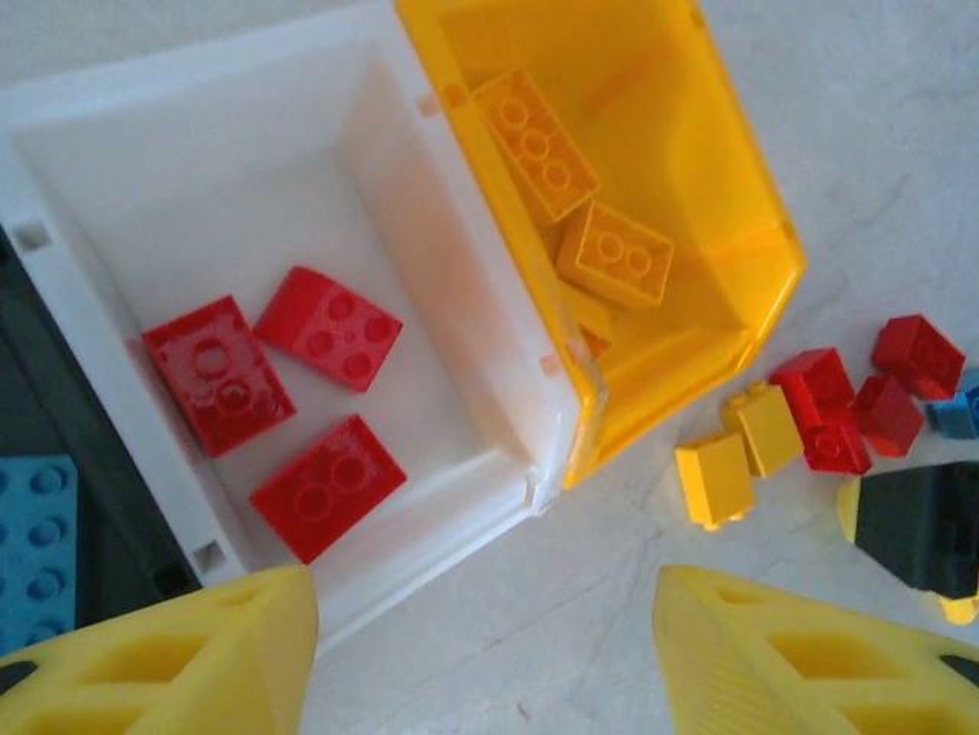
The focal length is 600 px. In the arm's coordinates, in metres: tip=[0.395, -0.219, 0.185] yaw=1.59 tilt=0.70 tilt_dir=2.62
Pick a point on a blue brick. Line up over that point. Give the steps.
Blue brick: at (39, 486)
Spot straight below the gripper: (333, 514)
Error right in the picture ≈ -0.091 m
Error up in the picture ≈ 0.012 m
Picture right, in the arm's axes = (cos(yaw), sin(yaw)) = (cos(1.59), sin(1.59)) = (-0.019, 1.000)
Picture up, in the arm's axes = (-sin(yaw), cos(yaw)) = (-1.000, -0.019)
Move = error right × picture right + error up × picture up = -0.091 × (-0.019, 1.000) + 0.012 × (-1.000, -0.019) = (-0.010, -0.091) m
Goal = tip + move = (0.395, -0.219) + (-0.010, -0.091) = (0.385, -0.310) m
Length of the move = √((-0.010)² + (-0.091)²) = 0.092 m
Lined up to begin with (within 0.02 m)? 0.092 ≥ 0.02, so no
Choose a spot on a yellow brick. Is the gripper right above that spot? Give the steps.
Yellow brick: at (759, 414)
Spot straight below the gripper: (333, 514)
Error right in the picture ≈ 0.216 m
Error up in the picture ≈ 0.040 m
Picture right, in the arm's axes = (cos(yaw), sin(yaw)) = (cos(1.59), sin(1.59)) = (-0.019, 1.000)
Picture up, in the arm's axes = (-sin(yaw), cos(yaw)) = (-1.000, -0.019)
Move = error right × picture right + error up × picture up = 0.216 × (-0.019, 1.000) + 0.040 × (-1.000, -0.019) = (-0.044, 0.215) m
Goal = tip + move = (0.395, -0.219) + (-0.044, 0.215) = (0.351, -0.004) m
Length of the move = √((-0.044)² + 0.215²) = 0.219 m
Lined up (within 0.02 m)? 0.219 ≥ 0.02, so no
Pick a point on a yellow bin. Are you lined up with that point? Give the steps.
Yellow bin: at (627, 72)
Spot straight below the gripper: (333, 514)
Error right in the picture ≈ 0.116 m
Error up in the picture ≈ 0.183 m
Picture right, in the arm's axes = (cos(yaw), sin(yaw)) = (cos(1.59), sin(1.59)) = (-0.019, 1.000)
Picture up, in the arm's axes = (-sin(yaw), cos(yaw)) = (-1.000, -0.019)
Move = error right × picture right + error up × picture up = 0.116 × (-0.019, 1.000) + 0.183 × (-1.000, -0.019) = (-0.185, 0.113) m
Goal = tip + move = (0.395, -0.219) + (-0.185, 0.113) = (0.210, -0.106) m
Length of the move = √((-0.185)² + 0.113²) = 0.217 m
Lined up (within 0.02 m)? 0.217 ≥ 0.02, so no
